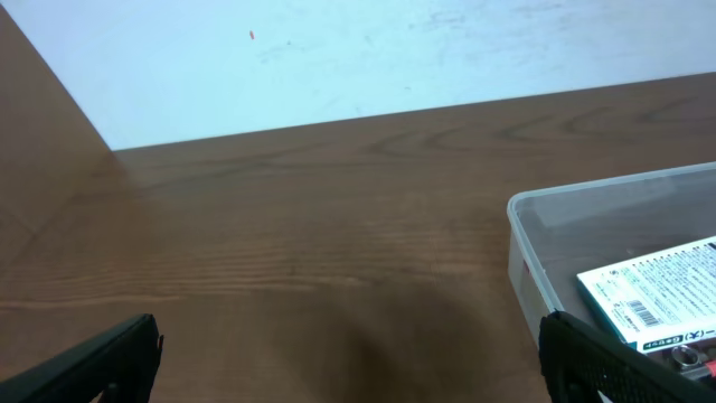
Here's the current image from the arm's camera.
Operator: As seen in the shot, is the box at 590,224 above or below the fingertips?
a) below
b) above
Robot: b)
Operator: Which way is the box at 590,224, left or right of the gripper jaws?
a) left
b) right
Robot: b)
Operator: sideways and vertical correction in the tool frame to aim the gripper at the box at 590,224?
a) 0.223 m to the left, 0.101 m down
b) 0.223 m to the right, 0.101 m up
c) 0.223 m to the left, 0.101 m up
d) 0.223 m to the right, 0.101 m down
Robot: d)
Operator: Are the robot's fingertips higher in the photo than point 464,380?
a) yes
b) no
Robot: a)
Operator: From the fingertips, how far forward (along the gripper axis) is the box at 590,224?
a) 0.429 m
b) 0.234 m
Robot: b)
